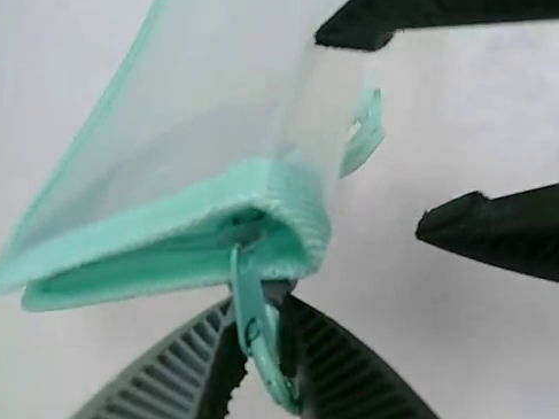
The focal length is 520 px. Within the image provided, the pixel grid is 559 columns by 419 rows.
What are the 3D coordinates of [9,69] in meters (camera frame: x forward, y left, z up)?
(0.378, 0.194, 0.101)

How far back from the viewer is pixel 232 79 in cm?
30.5

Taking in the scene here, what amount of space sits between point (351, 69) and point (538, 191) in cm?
17.4

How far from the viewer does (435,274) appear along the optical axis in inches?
10.72

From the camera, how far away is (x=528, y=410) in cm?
25.9

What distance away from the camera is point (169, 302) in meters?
0.339

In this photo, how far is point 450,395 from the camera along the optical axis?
0.894ft

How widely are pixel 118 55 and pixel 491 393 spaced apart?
0.299 meters

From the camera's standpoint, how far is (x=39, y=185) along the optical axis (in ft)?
1.232

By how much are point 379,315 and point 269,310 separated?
6.98 inches

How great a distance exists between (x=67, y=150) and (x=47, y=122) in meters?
0.025

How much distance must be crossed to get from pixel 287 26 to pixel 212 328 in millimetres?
220

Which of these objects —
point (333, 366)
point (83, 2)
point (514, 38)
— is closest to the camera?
point (333, 366)

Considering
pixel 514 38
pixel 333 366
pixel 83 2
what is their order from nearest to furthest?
1. pixel 333 366
2. pixel 514 38
3. pixel 83 2

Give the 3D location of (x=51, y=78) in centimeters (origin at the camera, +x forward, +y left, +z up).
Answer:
(36.4, 15.8, 9.1)

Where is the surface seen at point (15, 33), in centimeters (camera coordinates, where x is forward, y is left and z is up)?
(37.4, 18.8, 12.5)

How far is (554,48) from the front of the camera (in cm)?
24.7

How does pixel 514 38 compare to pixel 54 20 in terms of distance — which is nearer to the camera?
pixel 514 38

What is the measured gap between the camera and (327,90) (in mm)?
287

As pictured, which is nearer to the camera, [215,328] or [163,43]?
[215,328]

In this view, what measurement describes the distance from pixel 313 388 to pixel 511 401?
0.208 meters

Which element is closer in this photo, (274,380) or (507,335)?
(274,380)

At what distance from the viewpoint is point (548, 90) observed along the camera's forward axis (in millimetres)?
249
